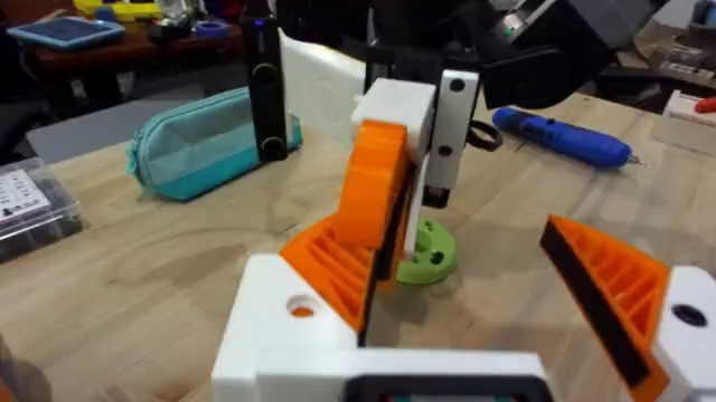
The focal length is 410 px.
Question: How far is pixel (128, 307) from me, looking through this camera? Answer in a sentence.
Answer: The distance from the camera to pixel (128, 307) is 347 millimetres.

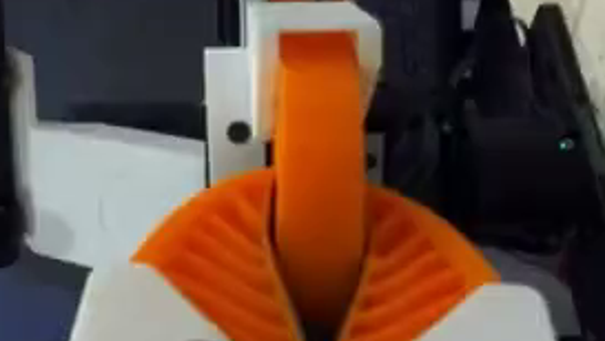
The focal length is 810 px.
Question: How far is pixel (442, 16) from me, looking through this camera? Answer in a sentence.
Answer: The distance from the camera to pixel (442, 16) is 805 millimetres.

